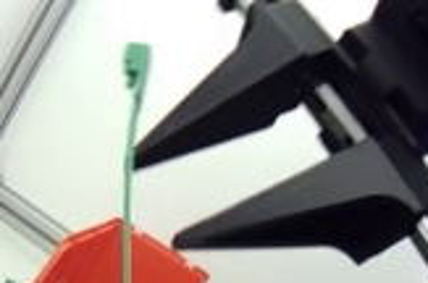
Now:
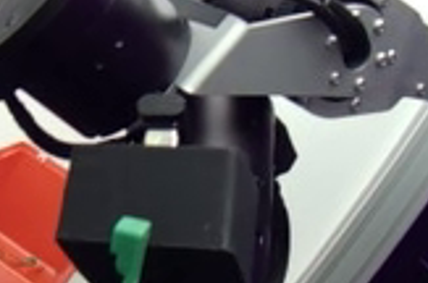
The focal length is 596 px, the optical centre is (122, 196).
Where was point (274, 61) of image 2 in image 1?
moved
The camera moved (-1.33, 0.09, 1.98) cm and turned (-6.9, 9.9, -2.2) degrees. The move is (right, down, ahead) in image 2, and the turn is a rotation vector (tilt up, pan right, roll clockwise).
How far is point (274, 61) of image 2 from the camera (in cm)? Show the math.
Same point in image 1: it moved, so can't triangulate
Estimated depth ≈ 21.5 cm
